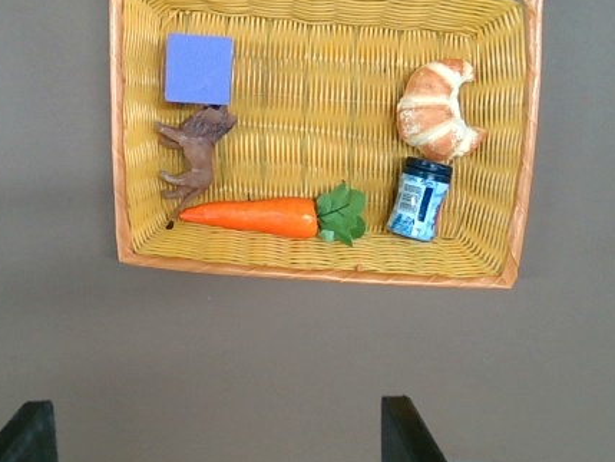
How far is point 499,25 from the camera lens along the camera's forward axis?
0.54 meters

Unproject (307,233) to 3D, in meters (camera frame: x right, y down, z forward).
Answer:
(-0.001, 0.002, 0.566)

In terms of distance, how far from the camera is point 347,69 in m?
0.56

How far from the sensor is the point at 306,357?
2.058 ft

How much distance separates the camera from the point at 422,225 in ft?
1.84

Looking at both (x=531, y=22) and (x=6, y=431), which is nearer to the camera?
(x=6, y=431)

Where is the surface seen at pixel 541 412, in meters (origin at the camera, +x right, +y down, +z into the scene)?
(0.264, 0.205, 0.664)

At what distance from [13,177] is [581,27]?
61.1 cm

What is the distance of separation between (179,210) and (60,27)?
223 millimetres

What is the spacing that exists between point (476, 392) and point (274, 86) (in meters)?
0.41

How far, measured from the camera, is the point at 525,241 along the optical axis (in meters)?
0.62

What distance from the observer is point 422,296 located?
0.62 metres

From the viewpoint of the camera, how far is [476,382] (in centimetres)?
65.0

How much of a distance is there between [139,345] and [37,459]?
1.627ft

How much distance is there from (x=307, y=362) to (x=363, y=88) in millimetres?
304

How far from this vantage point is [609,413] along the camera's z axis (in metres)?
0.67

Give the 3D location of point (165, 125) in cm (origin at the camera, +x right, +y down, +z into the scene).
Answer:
(-14.2, -10.5, 54.0)

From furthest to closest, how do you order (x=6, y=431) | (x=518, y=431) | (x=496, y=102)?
(x=518, y=431)
(x=496, y=102)
(x=6, y=431)

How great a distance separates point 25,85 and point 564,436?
28.08 inches

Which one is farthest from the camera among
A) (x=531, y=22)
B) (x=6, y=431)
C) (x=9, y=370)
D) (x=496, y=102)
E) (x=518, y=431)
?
(x=518, y=431)

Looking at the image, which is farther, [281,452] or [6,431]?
[281,452]

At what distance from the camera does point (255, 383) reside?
62.9 cm

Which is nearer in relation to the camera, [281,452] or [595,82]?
[595,82]
